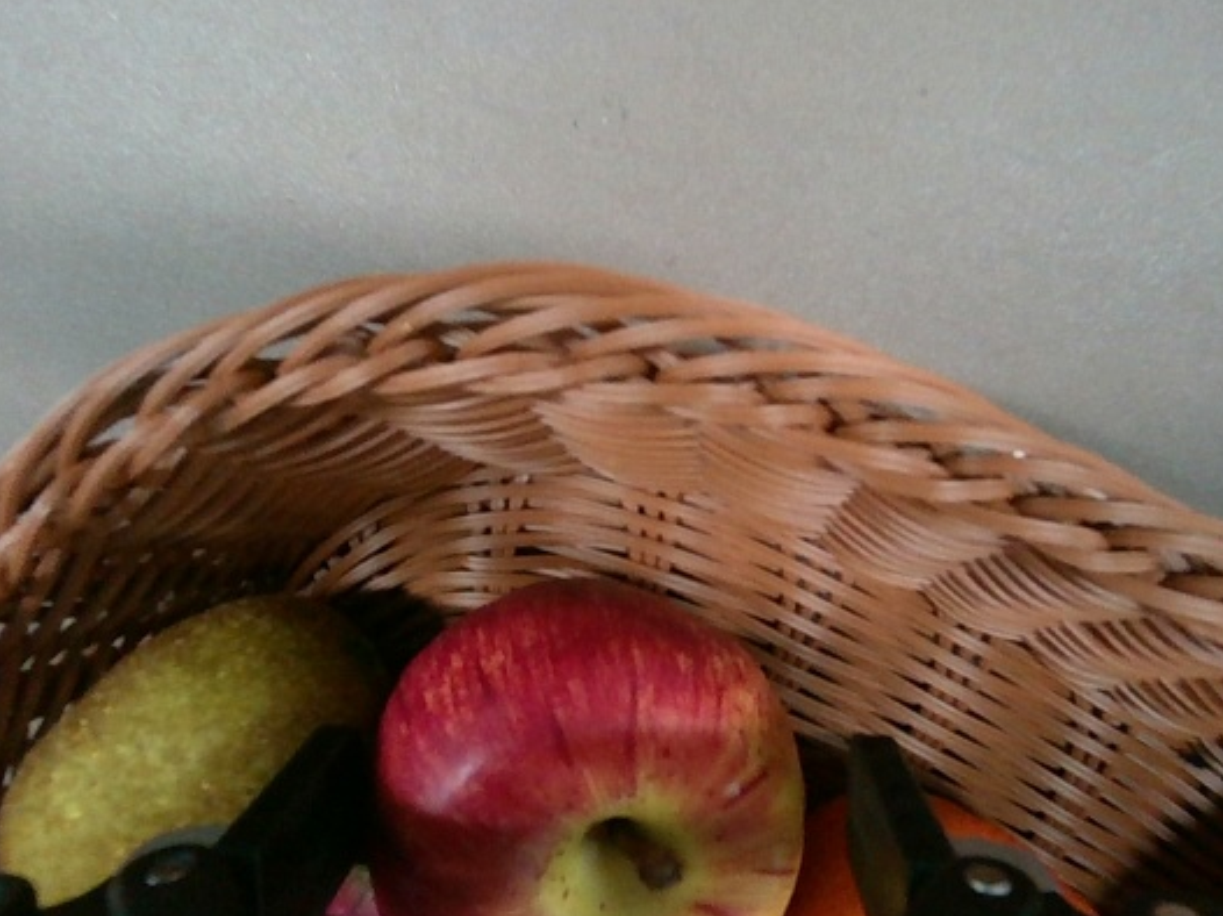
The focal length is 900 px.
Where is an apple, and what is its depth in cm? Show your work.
Pixel: (587, 789)
Edges: (380, 789), (800, 789)
Size in pixels = 800 - 380 = 420 px
Real size ≈ 6.3 cm
Depth = focal length · real size / size in pixels = 900 · 6.3 / 420 = 13.5 cm
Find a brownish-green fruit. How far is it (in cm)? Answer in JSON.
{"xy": [166, 735], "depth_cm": 13.7}
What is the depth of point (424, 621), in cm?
18.1
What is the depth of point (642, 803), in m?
0.128
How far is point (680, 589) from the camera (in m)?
0.178
